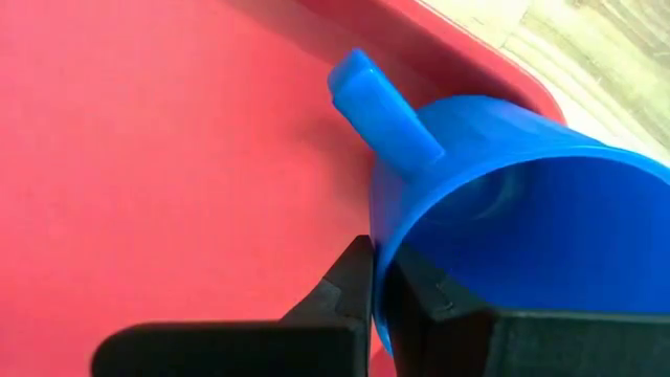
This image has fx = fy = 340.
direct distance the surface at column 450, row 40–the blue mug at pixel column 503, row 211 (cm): 7.8
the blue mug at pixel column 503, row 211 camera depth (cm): 15.2
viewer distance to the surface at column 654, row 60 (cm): 15.8
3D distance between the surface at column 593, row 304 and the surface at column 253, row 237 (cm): 15.1
